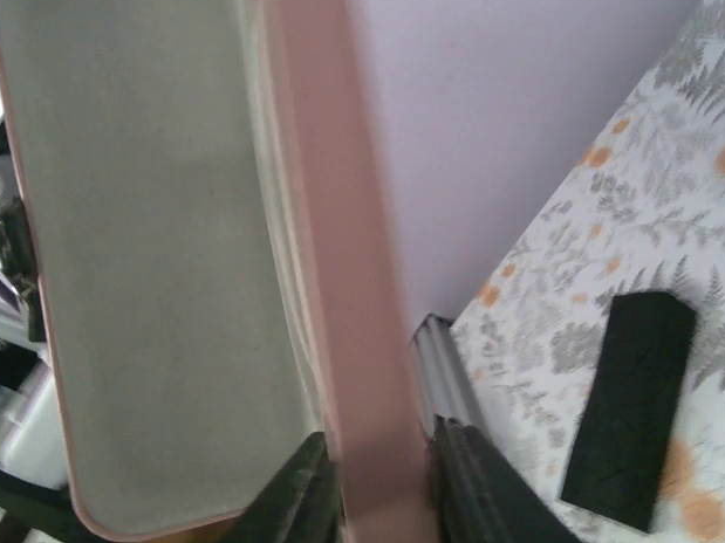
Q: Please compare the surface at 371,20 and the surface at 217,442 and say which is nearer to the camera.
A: The surface at 217,442 is closest.
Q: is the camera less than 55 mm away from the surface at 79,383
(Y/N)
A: N
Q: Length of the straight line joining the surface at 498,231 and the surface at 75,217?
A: Roughly 617 mm in a straight line.
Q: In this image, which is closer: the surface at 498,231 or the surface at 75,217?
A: The surface at 75,217 sits closer.
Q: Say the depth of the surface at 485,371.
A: Its depth is about 555 mm.
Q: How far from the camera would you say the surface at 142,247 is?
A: Roughly 133 mm from the viewpoint.
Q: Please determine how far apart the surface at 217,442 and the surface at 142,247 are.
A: They're about 54 mm apart.
